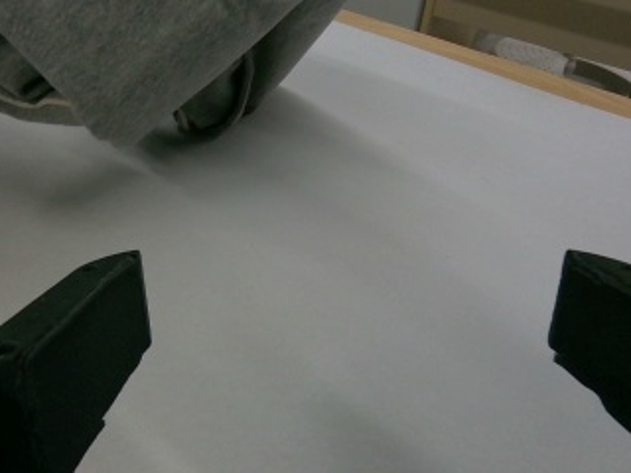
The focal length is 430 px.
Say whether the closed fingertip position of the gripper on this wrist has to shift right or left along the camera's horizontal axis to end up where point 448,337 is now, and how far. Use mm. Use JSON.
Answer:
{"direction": "right", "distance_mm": 45}

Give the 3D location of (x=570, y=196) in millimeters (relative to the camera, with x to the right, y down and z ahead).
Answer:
(143, -23, 241)

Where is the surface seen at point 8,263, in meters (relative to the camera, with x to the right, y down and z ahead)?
(-0.132, 0.011, 0.181)

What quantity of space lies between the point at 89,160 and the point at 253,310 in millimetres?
139

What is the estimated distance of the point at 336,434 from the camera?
141 mm

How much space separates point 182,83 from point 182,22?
0.025 meters

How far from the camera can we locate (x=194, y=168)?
23.7 centimetres

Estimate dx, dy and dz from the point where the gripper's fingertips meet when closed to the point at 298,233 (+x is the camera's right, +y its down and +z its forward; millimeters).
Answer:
(-16, -10, 94)

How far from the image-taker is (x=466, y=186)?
0.242 m

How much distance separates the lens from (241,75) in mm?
234

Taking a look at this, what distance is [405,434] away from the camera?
5.61 inches

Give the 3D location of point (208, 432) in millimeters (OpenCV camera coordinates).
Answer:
(-35, 64, 138)

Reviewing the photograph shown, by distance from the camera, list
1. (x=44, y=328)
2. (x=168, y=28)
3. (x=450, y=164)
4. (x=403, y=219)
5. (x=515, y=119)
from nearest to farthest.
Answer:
(x=44, y=328) < (x=168, y=28) < (x=403, y=219) < (x=450, y=164) < (x=515, y=119)

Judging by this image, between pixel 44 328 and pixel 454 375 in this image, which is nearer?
pixel 44 328

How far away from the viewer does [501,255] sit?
205 millimetres

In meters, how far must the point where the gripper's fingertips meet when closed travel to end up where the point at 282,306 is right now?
0.070

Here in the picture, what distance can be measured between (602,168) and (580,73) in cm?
169.9

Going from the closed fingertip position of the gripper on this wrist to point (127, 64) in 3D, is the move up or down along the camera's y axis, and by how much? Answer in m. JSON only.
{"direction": "up", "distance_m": 0.079}

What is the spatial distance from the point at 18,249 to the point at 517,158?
27.3 cm

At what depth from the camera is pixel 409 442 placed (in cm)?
14.1

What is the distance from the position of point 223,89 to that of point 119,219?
0.295 ft

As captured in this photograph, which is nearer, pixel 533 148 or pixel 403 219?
pixel 403 219

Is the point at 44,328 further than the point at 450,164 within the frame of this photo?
No

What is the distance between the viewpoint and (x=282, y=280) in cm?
18.5

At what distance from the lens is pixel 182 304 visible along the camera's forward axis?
0.173 metres

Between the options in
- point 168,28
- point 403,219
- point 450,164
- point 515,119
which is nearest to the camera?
point 168,28

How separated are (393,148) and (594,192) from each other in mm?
117
